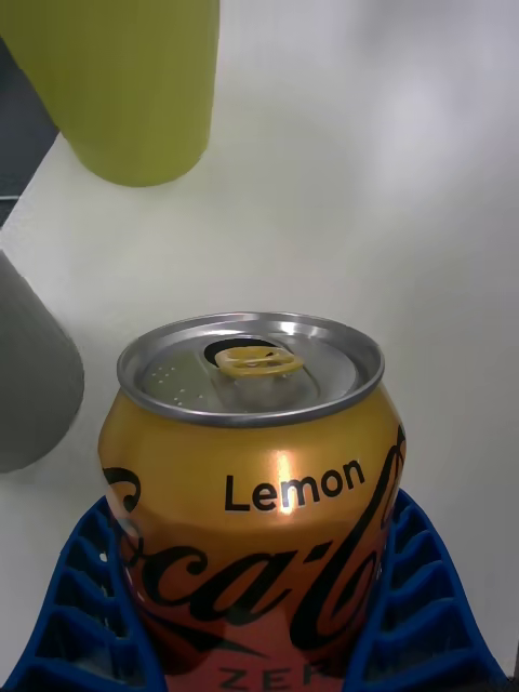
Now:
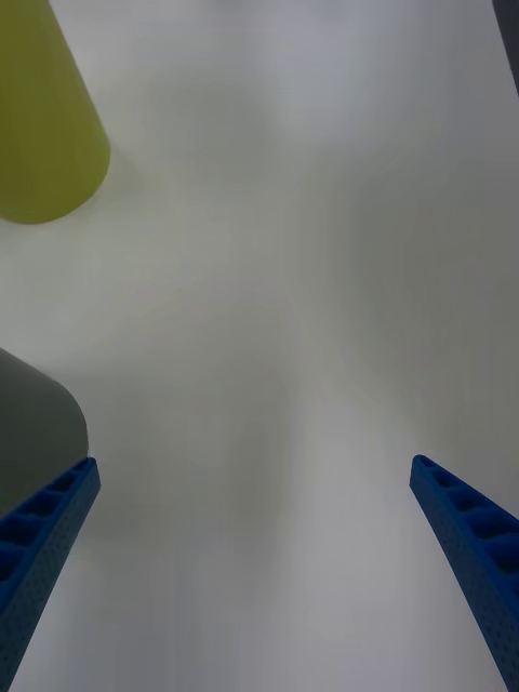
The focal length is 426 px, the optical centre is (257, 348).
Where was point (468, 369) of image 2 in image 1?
[435, 481]
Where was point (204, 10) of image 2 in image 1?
[345, 44]
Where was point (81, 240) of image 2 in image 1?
[146, 212]
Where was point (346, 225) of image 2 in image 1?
[386, 307]
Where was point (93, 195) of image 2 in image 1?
[173, 173]
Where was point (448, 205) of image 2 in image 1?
[480, 329]
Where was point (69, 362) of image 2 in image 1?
[90, 323]
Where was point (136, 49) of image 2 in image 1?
[268, 51]
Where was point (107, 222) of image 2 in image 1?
[176, 205]
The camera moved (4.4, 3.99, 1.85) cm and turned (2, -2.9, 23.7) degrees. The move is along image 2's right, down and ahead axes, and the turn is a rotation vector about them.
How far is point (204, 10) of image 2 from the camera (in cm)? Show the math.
Same point in image 1: (345, 44)
Lens distortion: small
Corrected for the turn = (345, 44) rotated by (-2, 2.9, -23.7) degrees = (240, 51)
Disparity in y = 51 - 10 = 41 px
Pixels from centre = 51 - 348 = -297 px
Depth = (focal length * move down - pixels from centre * move ahead) / disparity = (426 * 3.99 - (-297) * 1.85) / 41 = (1699.74 - (-549.45)) / 41 = 2249.19 / 41 = 54.9 cm
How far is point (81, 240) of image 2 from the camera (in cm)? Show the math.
Same point in image 1: (146, 212)
Lens distortion: small
Corrected for the turn = (146, 212) rotated by (-2, 2.9, -23.7) degrees = (128, 280)
Disparity in x = 128 - 81 = 47 px
Pixels from centre = 128 - 257 = -129 px
Depth = (focal length * move right - pixels from centre * move ahead) / disparity = (426 * 4.4 - (-129) * 1.85) / 47 = (1874.4 - (-238.65)) / 47 = 2113.05 / 47 = 45.0 cm
